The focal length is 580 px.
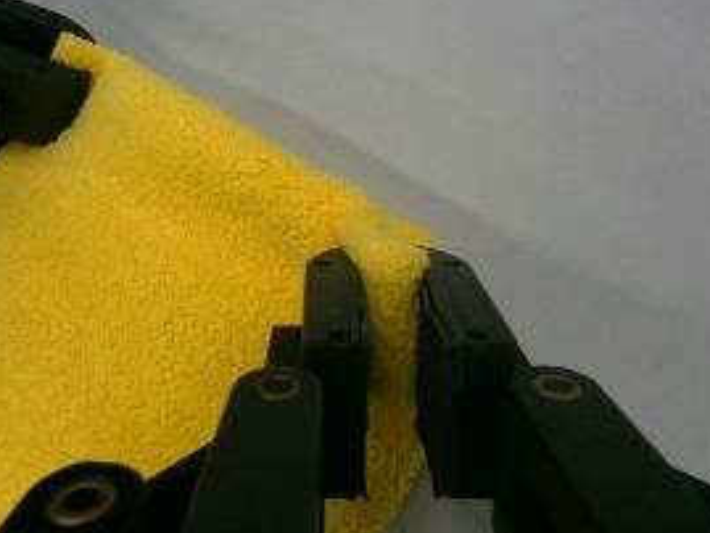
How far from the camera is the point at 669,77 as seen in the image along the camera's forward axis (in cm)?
12.7

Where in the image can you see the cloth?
[104, 325]

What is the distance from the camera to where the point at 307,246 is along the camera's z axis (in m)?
0.106

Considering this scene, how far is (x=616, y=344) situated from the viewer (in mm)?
110

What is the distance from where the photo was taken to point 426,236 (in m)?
0.125

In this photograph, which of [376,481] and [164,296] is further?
[164,296]

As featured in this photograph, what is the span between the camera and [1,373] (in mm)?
112

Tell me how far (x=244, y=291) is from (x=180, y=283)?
0.049 ft

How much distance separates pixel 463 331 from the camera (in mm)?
72

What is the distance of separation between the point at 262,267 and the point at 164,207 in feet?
0.101

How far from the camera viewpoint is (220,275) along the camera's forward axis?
4.36 inches

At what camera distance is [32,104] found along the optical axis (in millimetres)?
138

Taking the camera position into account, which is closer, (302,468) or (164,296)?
(302,468)

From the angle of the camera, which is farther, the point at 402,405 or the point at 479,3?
the point at 479,3

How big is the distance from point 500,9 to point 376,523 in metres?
0.123

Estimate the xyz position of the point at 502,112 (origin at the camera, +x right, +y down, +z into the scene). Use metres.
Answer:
(0.034, -0.036, 0.133)

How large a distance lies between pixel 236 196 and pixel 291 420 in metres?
0.063

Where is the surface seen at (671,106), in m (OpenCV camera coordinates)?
(0.068, -0.034, 0.124)
